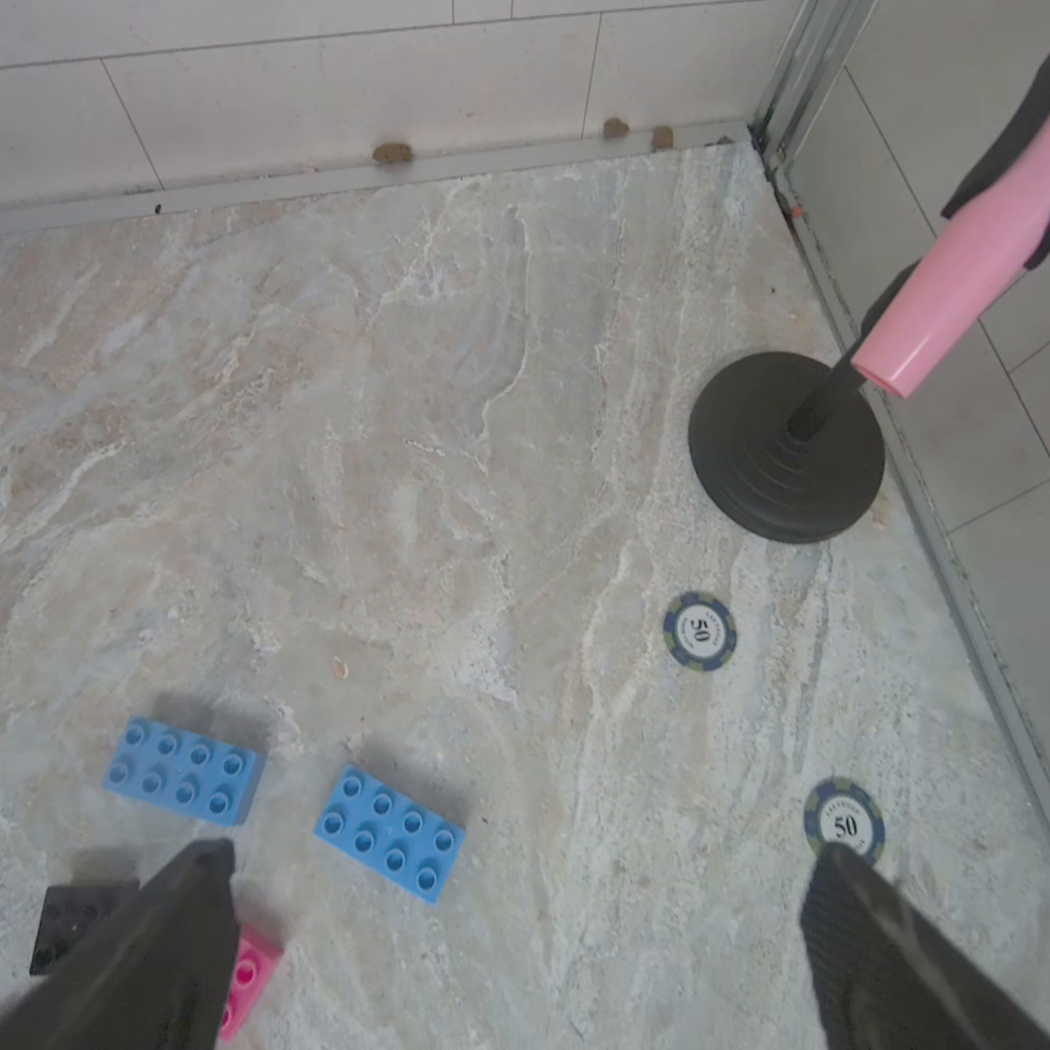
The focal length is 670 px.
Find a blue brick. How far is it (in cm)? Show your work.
Pixel: (372, 823)
Opposite edges: (329, 799), (451, 869)
Apparent size = √((451 - 329)² + (869 - 799)²) = 141 px
Actual size ≈ 6.3 cm
Depth = focal length · actual size / apparent size = 670 · 6.3 / 141 = 29.9 cm
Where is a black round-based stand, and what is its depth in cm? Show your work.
Pixel: (783, 430)
Opposite edges: (753, 355), (820, 541)
Apparent size = √((820 - 753)² + (541 - 355)²) = 198 px
Actual size ≈ 11.3 cm
Depth = focal length · actual size / apparent size = 670 · 11.3 / 198 = 38.2 cm
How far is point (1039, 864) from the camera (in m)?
0.337
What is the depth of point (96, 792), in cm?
32.5
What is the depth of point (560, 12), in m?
0.430
